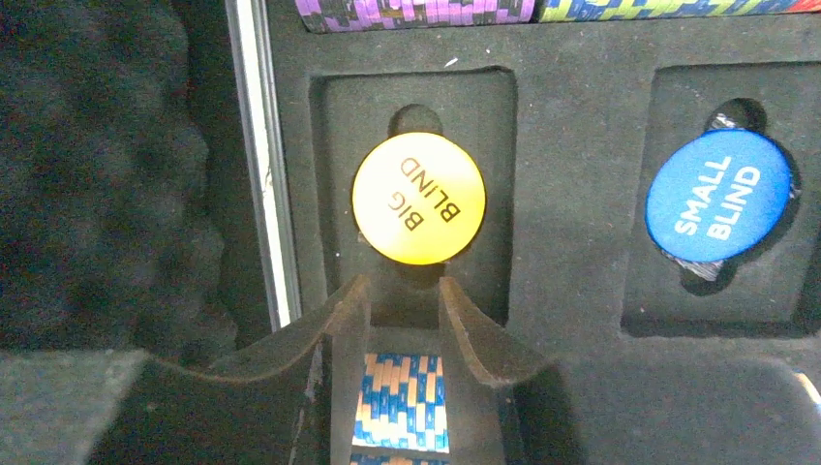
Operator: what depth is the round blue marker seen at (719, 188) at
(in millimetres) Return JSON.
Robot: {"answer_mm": 146}
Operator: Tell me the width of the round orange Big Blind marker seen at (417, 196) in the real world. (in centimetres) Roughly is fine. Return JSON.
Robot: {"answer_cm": 5}
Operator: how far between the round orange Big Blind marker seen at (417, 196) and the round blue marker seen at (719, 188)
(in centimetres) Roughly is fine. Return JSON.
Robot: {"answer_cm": 11}
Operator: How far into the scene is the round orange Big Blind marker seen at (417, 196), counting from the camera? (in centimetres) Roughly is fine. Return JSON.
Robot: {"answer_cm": 16}
